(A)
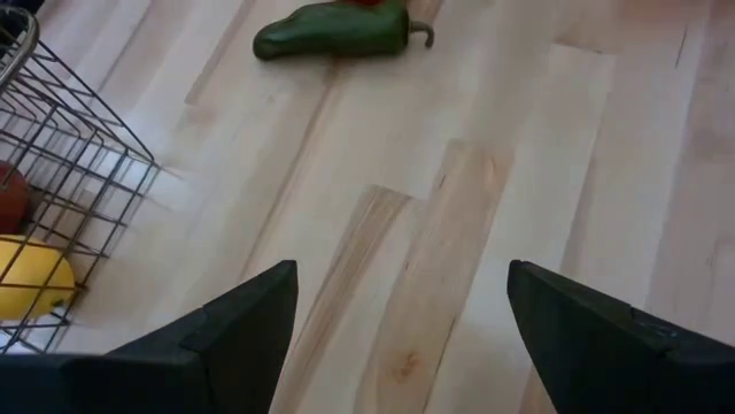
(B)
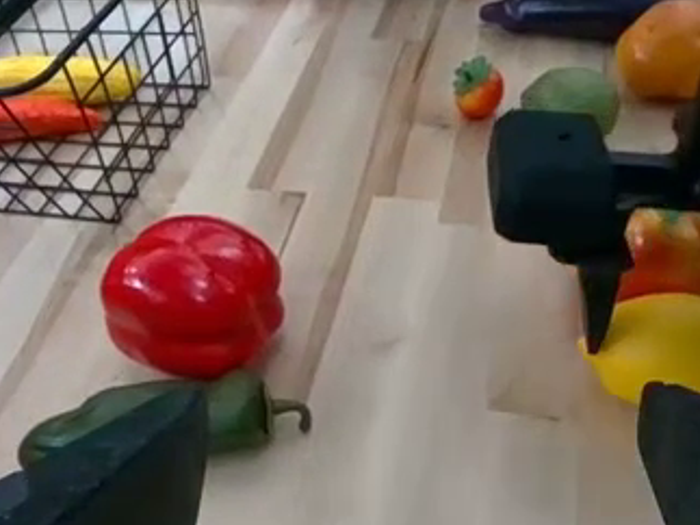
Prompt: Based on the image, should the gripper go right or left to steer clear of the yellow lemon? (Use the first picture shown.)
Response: Right.

